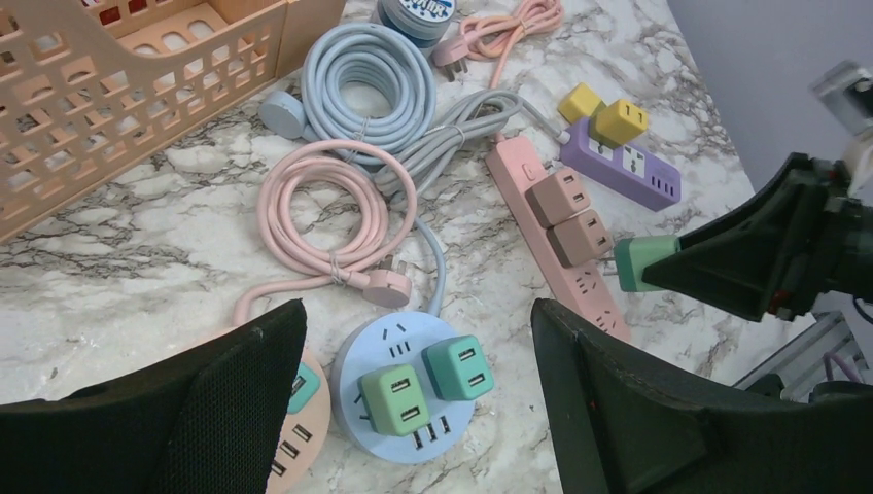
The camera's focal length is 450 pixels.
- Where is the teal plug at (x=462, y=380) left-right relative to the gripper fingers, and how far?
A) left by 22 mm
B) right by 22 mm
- B
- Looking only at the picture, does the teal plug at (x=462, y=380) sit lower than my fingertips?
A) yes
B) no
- A
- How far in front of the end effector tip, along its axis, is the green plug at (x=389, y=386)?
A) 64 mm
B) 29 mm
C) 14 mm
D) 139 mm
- B
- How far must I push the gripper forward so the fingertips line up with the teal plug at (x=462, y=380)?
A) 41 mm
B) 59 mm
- A
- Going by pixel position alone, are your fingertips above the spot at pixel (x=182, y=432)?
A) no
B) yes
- B
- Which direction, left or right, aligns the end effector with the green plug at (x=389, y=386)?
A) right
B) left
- B
